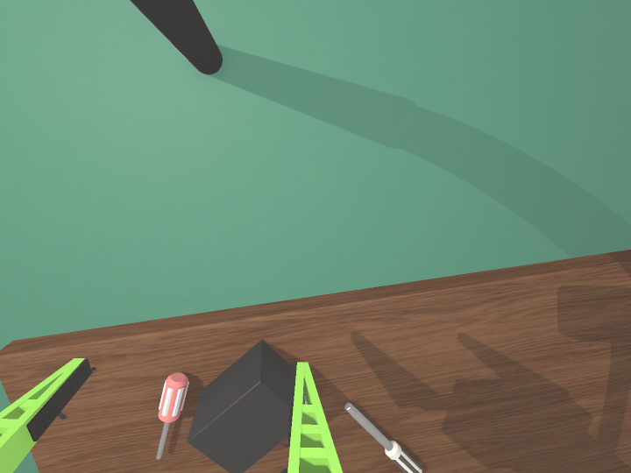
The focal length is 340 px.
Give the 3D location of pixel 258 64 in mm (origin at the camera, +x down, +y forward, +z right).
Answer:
(-532, 1039, -177)

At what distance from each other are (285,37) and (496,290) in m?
0.998

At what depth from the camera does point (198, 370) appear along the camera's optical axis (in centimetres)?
31.6

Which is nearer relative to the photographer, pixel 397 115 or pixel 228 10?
pixel 228 10

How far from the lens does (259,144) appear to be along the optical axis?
1102 millimetres

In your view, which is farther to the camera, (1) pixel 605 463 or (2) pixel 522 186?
(2) pixel 522 186

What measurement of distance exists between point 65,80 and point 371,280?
1173 mm

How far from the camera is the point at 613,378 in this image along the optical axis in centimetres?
38.8

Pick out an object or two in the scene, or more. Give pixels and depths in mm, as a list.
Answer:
- box (244, 410): 264 mm
- screwdriver (171, 404): 300 mm

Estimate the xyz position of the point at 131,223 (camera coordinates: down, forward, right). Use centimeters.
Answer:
(-4.2, 111.5, -61.2)

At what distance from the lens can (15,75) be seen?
3.169ft

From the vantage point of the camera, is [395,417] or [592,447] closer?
[395,417]

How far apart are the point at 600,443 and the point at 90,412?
57.7 cm

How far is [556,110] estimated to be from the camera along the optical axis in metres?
1.203

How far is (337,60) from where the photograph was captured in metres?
1.066

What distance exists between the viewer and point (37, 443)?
31.5 cm

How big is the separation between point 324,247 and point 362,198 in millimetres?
222

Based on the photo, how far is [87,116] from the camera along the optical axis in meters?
1.016
